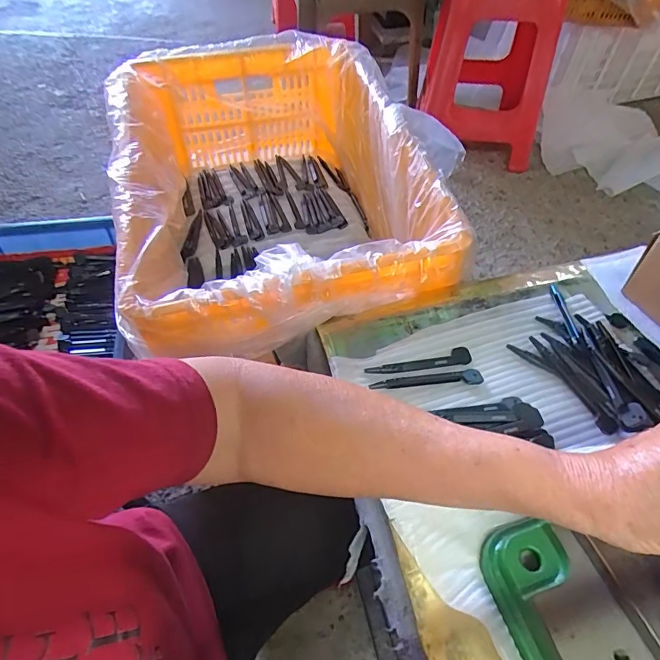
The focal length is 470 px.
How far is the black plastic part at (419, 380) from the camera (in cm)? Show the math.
Edge pixels: (370, 384), (483, 379)
True span: about 9.8 cm
Apparent span = sqrt((483 - 370)^2 + (384 - 379)^2) = 113 px
Depth = focal length * true span / apparent span = 470 * 9.8 / 113 = 40.8 cm
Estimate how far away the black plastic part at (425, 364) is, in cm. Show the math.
Edge pixels: (364, 369), (470, 356)
True span: about 9.4 cm
Apparent span = sqrt((470 - 364)^2 + (369 - 356)^2) = 107 px
Depth = focal length * true span / apparent span = 470 * 9.4 / 107 = 41.3 cm
